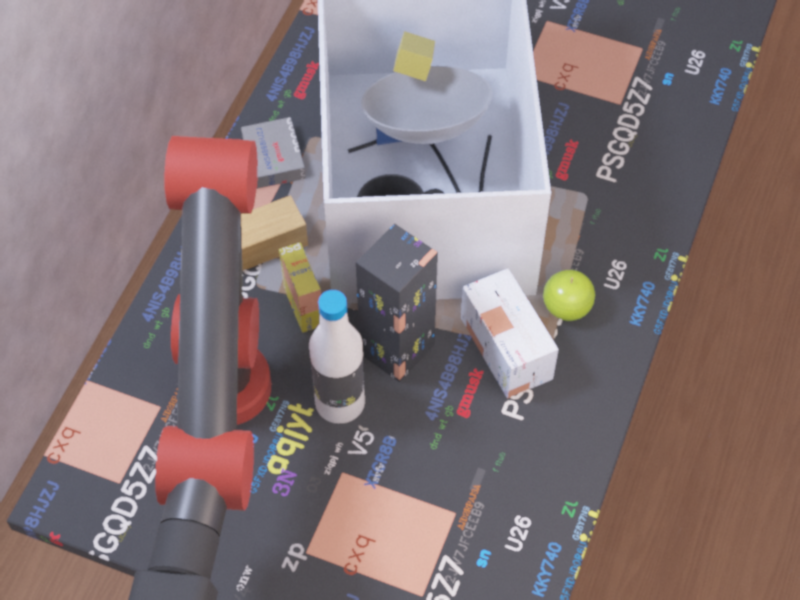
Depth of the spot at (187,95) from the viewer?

approximately 8.6 ft

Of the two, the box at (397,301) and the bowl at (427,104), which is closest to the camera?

the box

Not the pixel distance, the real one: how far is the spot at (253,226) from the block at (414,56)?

approximately 1.0 ft

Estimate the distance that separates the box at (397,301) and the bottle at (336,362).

approximately 0.3 ft

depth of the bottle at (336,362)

approximately 5.5 ft

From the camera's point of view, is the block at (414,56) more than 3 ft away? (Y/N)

Y

